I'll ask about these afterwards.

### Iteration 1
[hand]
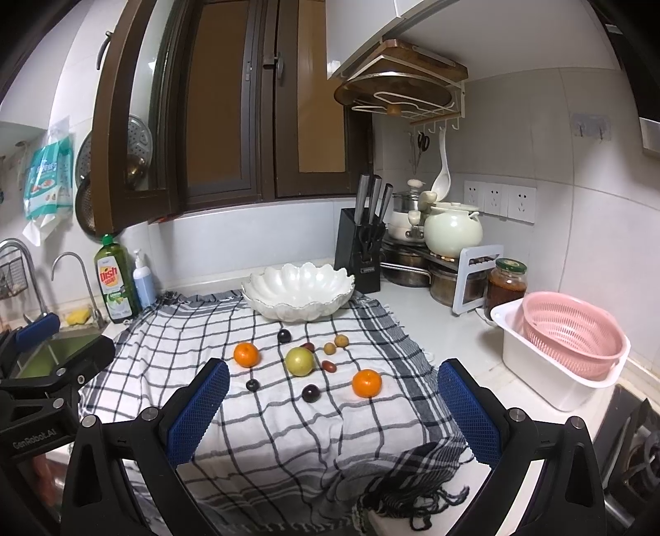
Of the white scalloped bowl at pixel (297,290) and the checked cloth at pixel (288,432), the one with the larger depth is the white scalloped bowl.
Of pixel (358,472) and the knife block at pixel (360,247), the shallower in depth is pixel (358,472).

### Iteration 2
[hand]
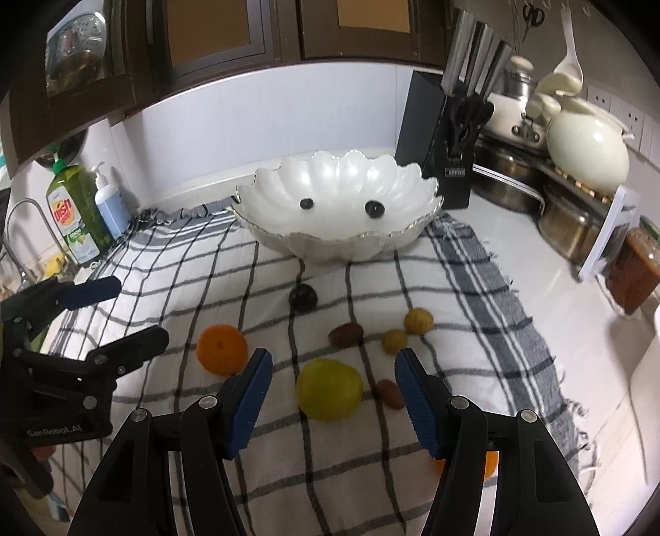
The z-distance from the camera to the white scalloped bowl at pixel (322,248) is 24 cm.
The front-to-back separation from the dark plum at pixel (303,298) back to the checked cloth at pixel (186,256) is 9 cm.

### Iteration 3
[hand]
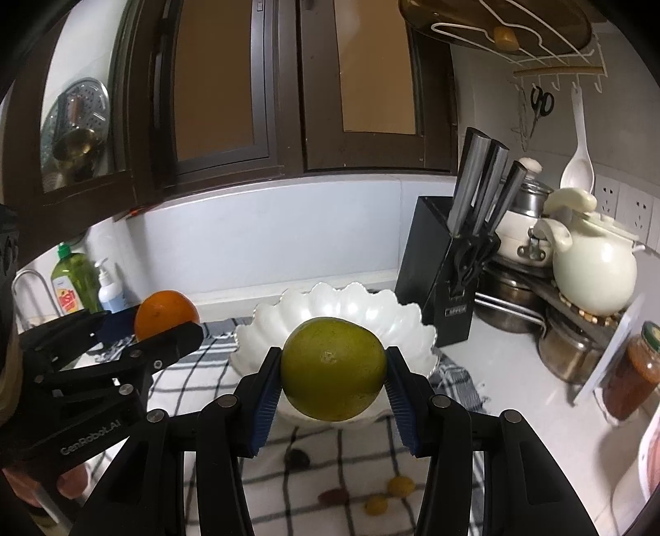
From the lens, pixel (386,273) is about 52 cm away.
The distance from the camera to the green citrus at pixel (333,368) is 9 cm.

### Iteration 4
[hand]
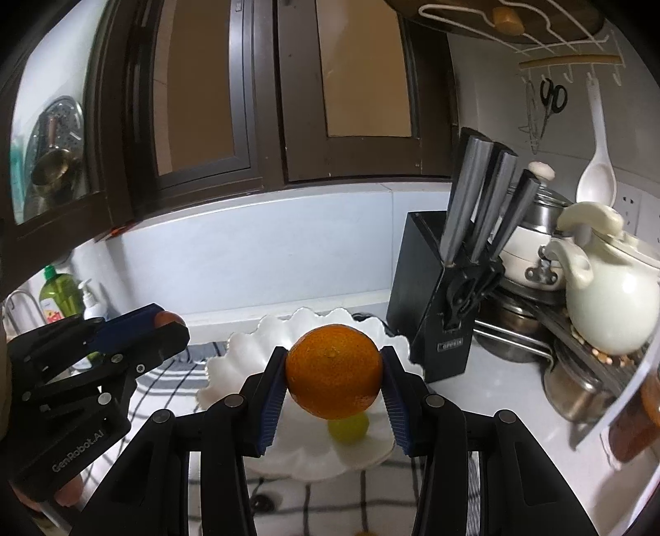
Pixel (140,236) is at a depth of 35 cm.
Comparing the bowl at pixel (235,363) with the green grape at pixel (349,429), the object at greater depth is the bowl.
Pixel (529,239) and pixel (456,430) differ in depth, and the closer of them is pixel (456,430).

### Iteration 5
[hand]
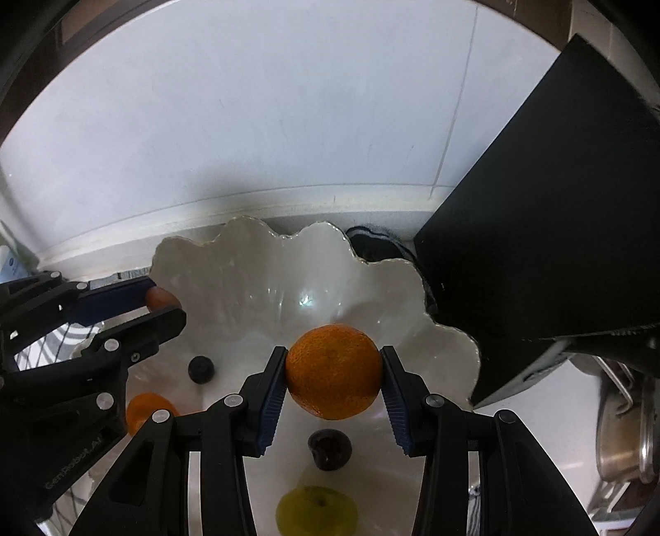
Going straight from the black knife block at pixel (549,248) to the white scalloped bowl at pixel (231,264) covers 20 cm.
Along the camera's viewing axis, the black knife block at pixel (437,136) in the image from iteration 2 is 30 cm out.

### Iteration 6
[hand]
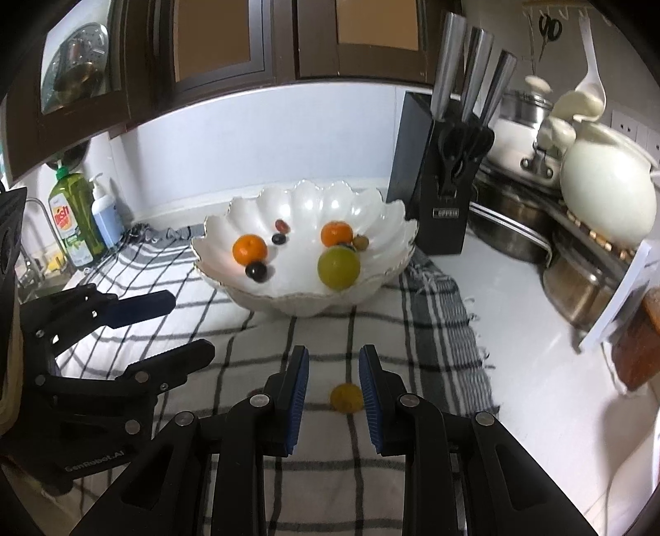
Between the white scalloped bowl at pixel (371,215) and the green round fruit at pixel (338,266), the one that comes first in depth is the green round fruit.
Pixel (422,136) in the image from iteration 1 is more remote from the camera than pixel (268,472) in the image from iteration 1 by 37 cm.
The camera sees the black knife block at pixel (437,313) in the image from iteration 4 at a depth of 30 cm.
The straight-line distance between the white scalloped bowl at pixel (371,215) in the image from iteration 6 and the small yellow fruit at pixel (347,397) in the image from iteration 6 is 27 cm.
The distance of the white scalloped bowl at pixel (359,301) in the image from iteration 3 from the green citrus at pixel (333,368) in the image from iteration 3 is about 35 cm.
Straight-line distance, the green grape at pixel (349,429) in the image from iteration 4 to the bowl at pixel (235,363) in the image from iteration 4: 19 cm.
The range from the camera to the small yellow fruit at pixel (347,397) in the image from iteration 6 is 18 cm.
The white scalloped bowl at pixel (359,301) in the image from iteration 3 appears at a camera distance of 44 cm.
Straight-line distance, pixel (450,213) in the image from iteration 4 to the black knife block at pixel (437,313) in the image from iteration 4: 14 cm.
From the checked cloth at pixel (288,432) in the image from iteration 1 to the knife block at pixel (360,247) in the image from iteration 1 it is 49 cm.
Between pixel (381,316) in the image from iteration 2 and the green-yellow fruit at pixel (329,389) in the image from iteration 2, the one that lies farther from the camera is pixel (381,316) in the image from iteration 2.
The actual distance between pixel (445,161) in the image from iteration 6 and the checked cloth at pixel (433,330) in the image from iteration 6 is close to 19 cm.
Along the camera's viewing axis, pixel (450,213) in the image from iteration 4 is 21 cm out.
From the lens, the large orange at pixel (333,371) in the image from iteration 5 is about 9 cm away.
